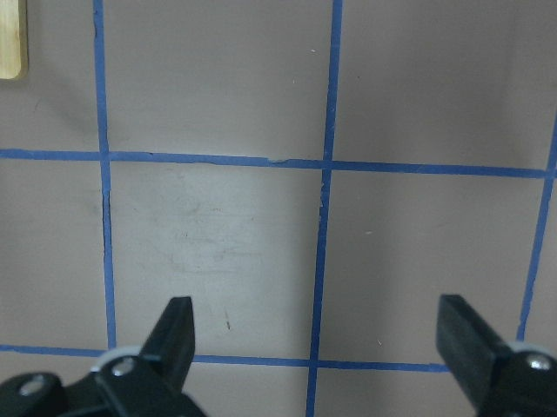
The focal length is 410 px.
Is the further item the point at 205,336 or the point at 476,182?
the point at 205,336

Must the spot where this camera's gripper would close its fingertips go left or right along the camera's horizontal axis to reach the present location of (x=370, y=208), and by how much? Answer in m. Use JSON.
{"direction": "right", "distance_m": 0.081}

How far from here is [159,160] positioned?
43.6cm

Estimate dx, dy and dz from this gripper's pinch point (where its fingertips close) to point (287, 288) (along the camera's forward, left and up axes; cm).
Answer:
(30.4, 0.9, -5.5)

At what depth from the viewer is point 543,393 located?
87 millimetres

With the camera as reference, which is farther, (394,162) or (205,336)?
(205,336)

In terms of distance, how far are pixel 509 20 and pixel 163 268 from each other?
447mm

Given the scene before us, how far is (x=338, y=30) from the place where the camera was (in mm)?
408

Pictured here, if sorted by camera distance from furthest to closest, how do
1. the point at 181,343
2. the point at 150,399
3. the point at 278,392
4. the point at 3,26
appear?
the point at 278,392 → the point at 3,26 → the point at 181,343 → the point at 150,399

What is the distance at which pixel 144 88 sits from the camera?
1.382ft

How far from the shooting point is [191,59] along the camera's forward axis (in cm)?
41.5

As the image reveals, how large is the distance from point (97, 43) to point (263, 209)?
240 mm

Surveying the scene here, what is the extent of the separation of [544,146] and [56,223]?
53.4 cm

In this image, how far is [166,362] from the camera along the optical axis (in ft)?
0.366

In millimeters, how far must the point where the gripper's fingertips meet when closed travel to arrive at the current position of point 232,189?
296

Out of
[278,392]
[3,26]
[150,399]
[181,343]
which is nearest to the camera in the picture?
[150,399]

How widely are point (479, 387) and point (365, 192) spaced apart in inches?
13.24

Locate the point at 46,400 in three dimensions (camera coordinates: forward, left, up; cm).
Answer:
(8.9, 5.2, -4.2)

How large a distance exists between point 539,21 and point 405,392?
43.2 centimetres

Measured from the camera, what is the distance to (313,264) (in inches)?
17.99

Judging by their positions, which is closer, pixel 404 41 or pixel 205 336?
pixel 404 41

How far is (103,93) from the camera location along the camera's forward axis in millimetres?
423

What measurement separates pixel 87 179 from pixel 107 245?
76 millimetres

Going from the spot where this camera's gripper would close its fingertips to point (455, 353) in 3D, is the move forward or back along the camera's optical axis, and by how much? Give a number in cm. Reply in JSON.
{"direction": "back", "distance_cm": 3.1}

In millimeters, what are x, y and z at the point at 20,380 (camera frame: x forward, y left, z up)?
(92, 60, -40)

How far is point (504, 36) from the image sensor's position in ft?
1.335

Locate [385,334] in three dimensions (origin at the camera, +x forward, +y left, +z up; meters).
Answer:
(0.473, -0.117, -0.148)
